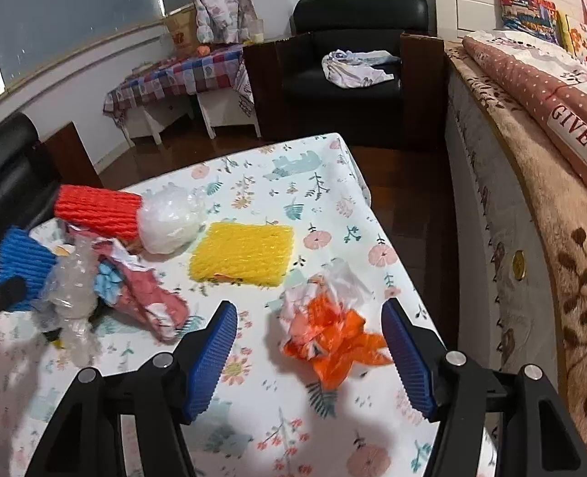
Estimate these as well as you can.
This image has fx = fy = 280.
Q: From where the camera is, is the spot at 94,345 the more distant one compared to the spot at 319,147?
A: no
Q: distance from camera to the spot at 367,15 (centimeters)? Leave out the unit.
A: 114.4
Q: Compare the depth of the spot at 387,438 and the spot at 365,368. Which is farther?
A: spot at 365,368
